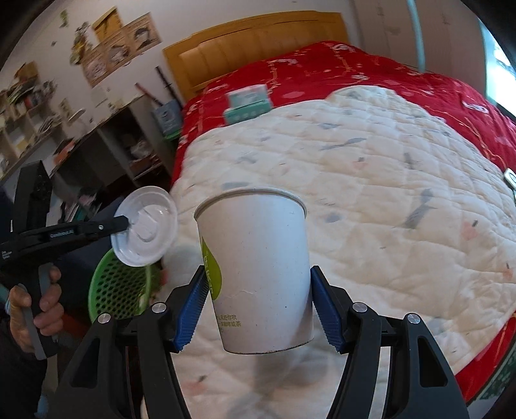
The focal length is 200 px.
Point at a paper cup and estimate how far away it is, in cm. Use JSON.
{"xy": [251, 230], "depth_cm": 9.3}
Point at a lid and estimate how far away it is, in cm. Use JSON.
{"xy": [149, 210], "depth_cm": 21.0}
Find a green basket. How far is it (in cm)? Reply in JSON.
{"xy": [121, 288], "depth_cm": 48.7}
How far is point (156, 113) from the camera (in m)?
1.417
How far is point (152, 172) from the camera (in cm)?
154.4
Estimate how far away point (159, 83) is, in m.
1.347
